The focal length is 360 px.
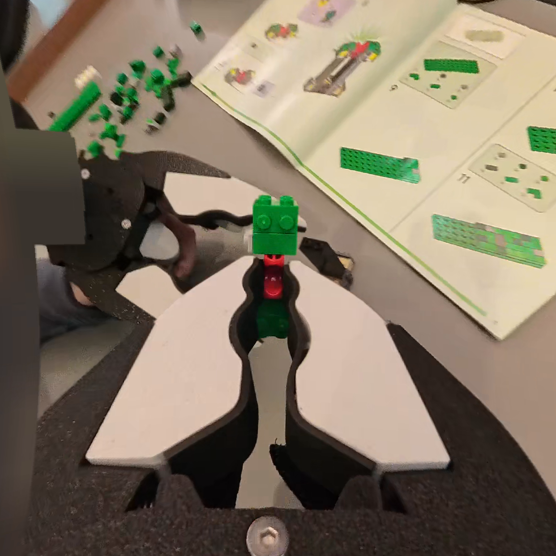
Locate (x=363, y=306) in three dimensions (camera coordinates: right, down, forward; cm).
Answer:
(2.4, 0.8, 10.2)

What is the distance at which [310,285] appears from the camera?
111 mm

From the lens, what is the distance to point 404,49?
0.294 m

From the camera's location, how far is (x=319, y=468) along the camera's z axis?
0.070 m

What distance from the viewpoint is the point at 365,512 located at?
51 millimetres

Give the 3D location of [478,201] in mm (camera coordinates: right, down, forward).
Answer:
(131, -49, 239)

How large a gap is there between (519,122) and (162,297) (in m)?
0.257

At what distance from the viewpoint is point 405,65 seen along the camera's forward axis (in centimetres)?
29.4

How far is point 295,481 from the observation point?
23.1 cm

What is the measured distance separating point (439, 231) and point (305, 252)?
0.094 meters

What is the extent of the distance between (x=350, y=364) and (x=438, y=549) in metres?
0.039

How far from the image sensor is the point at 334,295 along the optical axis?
4.17 inches

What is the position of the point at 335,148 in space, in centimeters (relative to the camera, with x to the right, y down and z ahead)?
(4.6, -10.4, 29.8)

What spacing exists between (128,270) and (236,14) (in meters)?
0.346

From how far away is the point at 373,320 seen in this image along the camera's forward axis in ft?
0.316

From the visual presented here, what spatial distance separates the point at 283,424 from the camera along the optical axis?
246 millimetres
